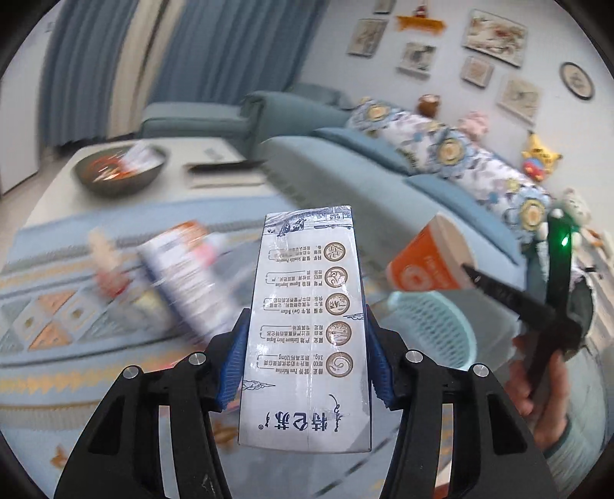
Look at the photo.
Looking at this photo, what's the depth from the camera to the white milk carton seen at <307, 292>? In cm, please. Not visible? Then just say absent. 11.3 centimetres
